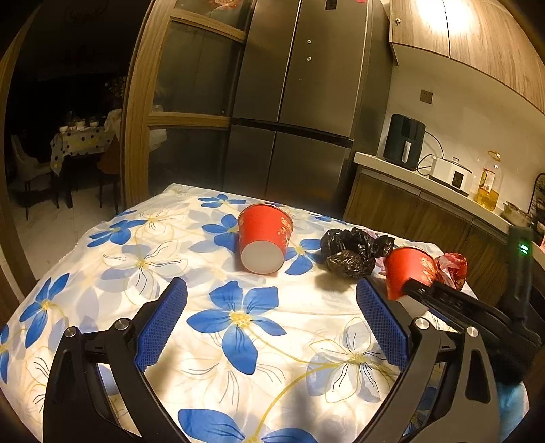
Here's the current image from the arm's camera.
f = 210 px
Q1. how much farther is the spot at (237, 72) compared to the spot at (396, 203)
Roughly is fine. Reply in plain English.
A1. Along the viewing axis, the spot at (237, 72) lies beyond the spot at (396, 203) by 8 inches.

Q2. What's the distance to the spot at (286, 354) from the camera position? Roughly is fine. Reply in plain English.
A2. The spot at (286, 354) lies at roughly 6 inches from the camera.

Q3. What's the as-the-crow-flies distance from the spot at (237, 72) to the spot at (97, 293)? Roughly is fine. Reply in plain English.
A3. The actual distance between the spot at (237, 72) and the spot at (97, 293) is close to 51 inches.

